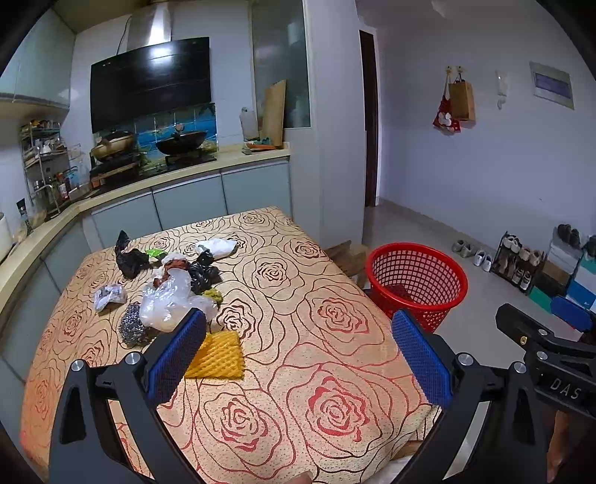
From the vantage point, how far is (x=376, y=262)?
0.447 metres

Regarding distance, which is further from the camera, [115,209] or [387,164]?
[387,164]

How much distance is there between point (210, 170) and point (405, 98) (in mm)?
1928

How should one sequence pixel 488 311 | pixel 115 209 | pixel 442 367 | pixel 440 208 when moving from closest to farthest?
pixel 442 367 < pixel 115 209 < pixel 488 311 < pixel 440 208

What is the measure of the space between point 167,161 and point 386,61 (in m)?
2.245

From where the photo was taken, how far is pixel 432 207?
75.71 inches

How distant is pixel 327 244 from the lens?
125.5 cm

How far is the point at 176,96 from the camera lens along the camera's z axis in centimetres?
108.9

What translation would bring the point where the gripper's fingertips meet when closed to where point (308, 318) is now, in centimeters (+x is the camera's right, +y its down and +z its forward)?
(1.6, 6.3, 17.3)

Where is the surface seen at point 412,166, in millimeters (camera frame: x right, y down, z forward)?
(1135, -801, 1959)

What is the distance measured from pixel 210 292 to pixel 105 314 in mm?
234

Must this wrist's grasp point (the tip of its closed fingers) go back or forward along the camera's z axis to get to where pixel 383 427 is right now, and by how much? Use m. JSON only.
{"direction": "forward", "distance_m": 0.031}

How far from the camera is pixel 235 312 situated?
31.9 centimetres

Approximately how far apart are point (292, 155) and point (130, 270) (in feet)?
3.286

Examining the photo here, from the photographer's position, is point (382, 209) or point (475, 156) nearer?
point (475, 156)

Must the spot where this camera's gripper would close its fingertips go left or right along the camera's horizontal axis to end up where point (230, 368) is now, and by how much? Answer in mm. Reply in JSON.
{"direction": "left", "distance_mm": 73}

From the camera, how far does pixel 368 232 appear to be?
1.963 meters

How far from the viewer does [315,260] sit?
425mm

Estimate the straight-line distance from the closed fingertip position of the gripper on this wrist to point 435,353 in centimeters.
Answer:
8.1

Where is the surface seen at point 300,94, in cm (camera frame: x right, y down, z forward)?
(1.4, -73.7, 93.1)

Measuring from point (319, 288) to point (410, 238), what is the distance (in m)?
1.750

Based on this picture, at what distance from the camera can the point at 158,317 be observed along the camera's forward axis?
22.4 cm

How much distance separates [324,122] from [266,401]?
1037mm

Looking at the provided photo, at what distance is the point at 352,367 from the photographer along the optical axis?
232 millimetres

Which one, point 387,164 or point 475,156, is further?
point 387,164

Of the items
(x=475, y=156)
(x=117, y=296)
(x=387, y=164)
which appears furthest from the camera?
(x=387, y=164)

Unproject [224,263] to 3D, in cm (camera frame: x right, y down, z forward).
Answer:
(-14.3, 3.0, 43.5)
